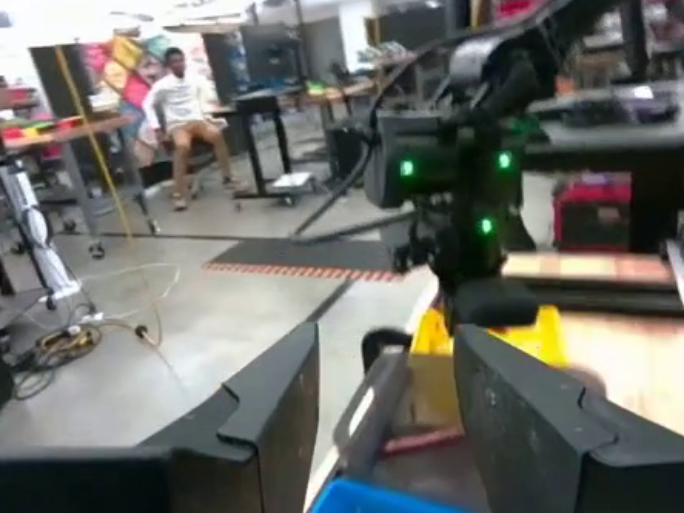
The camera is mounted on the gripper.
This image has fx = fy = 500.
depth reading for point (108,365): 2.4 m
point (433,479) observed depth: 0.4 m
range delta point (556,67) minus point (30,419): -1.7 m
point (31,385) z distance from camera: 2.3 m
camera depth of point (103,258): 3.9 m
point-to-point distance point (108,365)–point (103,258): 1.8 m
